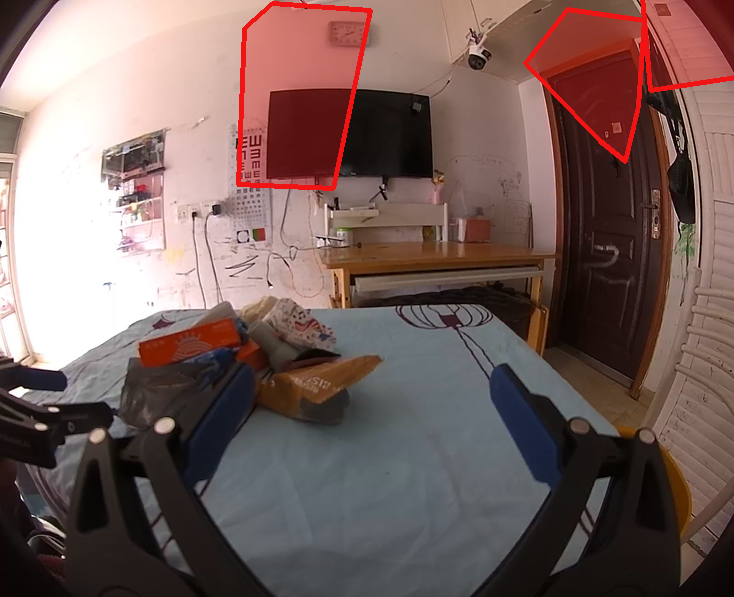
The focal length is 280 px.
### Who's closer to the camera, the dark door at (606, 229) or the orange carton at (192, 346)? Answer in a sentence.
Comparing the dark door at (606, 229) and the orange carton at (192, 346), the smaller distance from the camera belongs to the orange carton.

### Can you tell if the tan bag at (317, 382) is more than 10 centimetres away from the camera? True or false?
true

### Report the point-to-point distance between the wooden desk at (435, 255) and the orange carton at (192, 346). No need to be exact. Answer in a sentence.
The real-world distance between the wooden desk at (435, 255) and the orange carton at (192, 346) is approximately 105 centimetres.

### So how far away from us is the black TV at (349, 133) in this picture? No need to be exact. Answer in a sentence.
The picture puts the black TV at (349, 133) at a depth of 143 centimetres.

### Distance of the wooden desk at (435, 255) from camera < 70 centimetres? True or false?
false

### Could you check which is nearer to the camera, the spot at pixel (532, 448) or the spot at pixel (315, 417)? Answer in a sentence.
In the comparison between the spot at pixel (532, 448) and the spot at pixel (315, 417), the closer to the camera is the spot at pixel (532, 448).

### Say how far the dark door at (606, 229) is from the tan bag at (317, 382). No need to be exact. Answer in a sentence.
The 3D distance between the dark door at (606, 229) and the tan bag at (317, 382) comes to 188 centimetres.

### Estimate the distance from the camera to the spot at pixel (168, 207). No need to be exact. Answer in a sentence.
The picture puts the spot at pixel (168, 207) at a depth of 135 centimetres.

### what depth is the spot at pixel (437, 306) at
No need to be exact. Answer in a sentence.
The spot at pixel (437, 306) is at a depth of 42 centimetres.

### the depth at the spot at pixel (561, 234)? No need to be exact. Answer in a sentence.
From the lens, the spot at pixel (561, 234) is about 159 centimetres away.

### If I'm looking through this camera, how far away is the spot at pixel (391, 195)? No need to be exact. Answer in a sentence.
In this image, the depth of the spot at pixel (391, 195) is roughly 163 centimetres.

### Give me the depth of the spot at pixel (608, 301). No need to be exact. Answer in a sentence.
Along the camera's viewing axis, the spot at pixel (608, 301) is 129 centimetres out.

